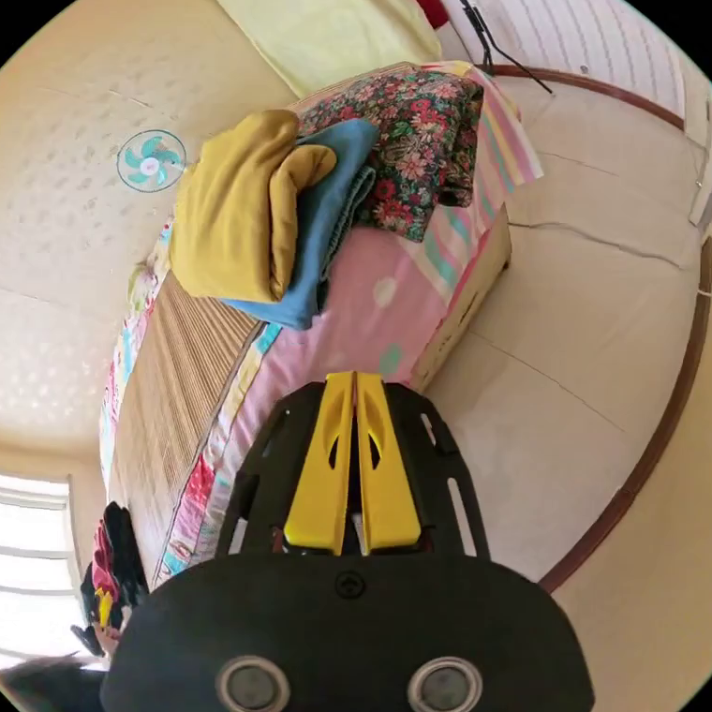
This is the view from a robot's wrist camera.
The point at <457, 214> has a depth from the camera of 42.2 centimeters.
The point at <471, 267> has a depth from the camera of 56.9 centimeters.
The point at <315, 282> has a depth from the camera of 31.1 centimeters.
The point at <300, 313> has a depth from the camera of 32.5 centimeters.
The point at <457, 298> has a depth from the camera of 60.0 centimeters.
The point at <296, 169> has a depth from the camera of 25.8 centimeters.
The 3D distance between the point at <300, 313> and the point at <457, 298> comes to 42.6 centimeters.
